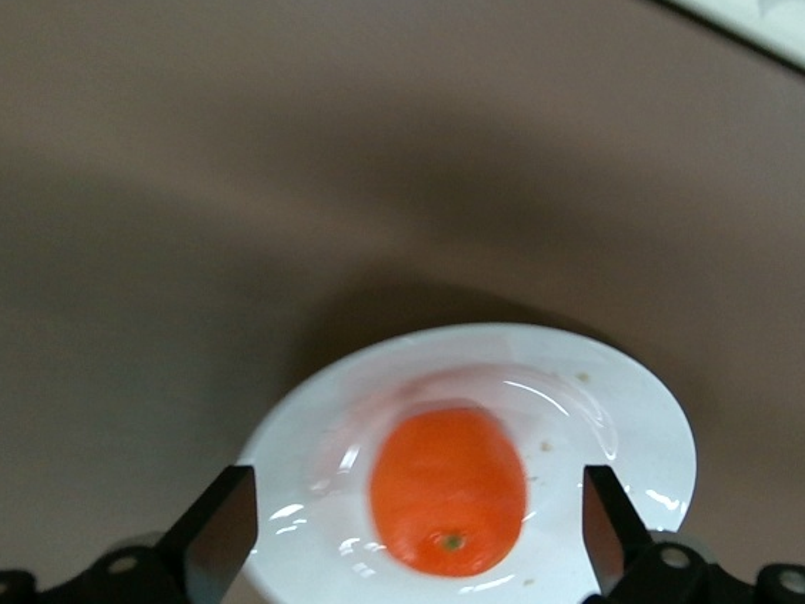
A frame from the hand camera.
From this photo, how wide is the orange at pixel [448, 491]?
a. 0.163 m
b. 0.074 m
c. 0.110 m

b

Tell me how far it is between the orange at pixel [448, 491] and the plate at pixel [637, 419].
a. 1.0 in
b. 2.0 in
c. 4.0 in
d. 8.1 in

c

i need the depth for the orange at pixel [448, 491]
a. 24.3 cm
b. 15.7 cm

a

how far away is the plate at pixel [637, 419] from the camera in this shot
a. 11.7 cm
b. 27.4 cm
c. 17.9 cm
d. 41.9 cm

b

